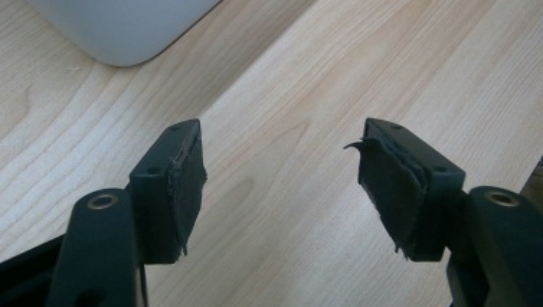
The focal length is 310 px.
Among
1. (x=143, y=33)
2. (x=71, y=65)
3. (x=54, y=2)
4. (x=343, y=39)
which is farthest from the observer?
(x=343, y=39)

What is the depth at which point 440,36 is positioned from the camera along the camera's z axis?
0.22 m

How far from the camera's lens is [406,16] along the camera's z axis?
0.711 ft

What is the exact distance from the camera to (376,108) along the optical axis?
0.647 feet

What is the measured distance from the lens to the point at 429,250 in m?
0.08

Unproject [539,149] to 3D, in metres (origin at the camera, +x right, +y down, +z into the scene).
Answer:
(0.171, -0.003, 0.204)

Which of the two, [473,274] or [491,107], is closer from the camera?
[473,274]

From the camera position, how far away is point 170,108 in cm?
18.2

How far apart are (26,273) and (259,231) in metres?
0.12

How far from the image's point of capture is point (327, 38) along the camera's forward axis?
0.20m

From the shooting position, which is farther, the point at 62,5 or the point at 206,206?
the point at 206,206

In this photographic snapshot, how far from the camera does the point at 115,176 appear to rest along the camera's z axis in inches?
6.65

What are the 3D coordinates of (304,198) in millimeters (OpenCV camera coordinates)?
(19, 25, 178)

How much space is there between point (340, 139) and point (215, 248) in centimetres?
9.6

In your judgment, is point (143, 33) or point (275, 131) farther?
point (275, 131)

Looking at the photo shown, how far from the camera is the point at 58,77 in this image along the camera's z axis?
178mm

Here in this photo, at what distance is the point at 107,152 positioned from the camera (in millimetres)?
171

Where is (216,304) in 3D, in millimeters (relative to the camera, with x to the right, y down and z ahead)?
(-28, 77, 160)

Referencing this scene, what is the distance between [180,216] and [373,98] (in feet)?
0.51

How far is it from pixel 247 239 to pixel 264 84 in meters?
0.09

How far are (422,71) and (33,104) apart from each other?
0.24 meters

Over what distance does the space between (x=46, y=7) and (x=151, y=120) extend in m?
0.07

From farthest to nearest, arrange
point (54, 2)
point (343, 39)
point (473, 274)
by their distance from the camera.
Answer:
point (343, 39) → point (54, 2) → point (473, 274)
